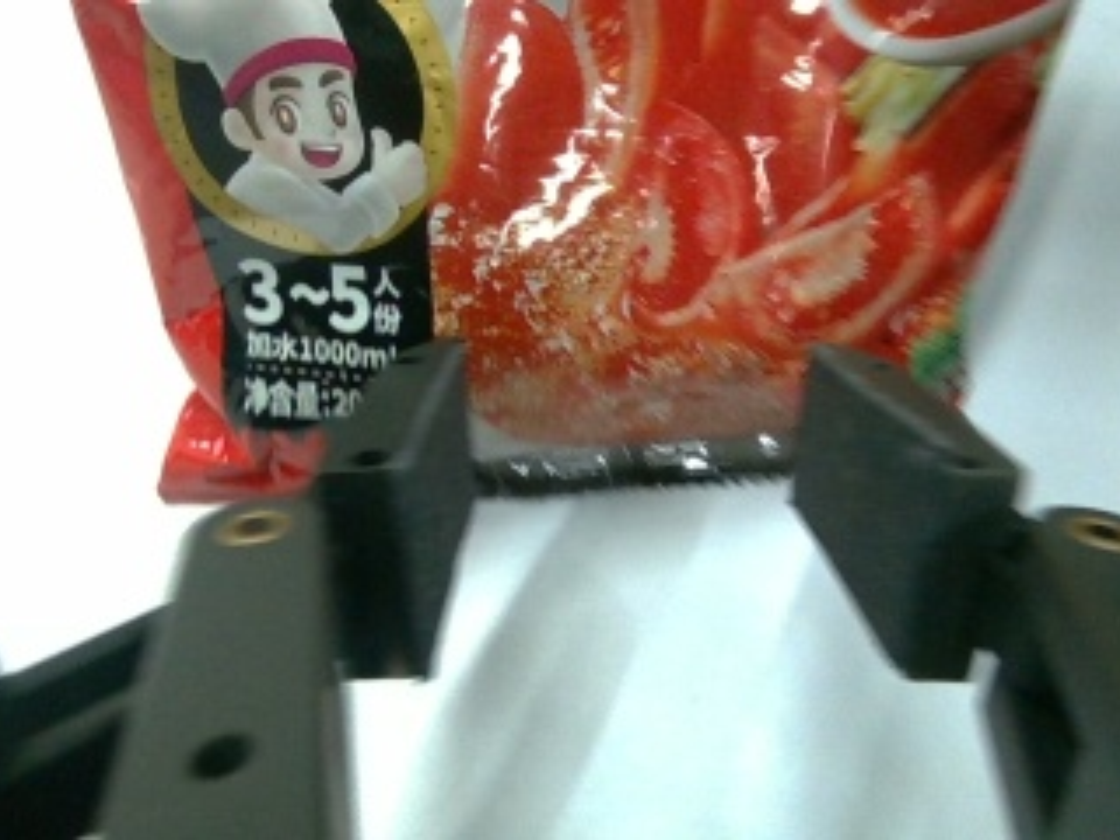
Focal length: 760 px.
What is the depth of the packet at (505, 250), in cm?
13.0
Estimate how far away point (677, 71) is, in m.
0.121
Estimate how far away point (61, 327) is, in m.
0.168
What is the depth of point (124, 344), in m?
0.166
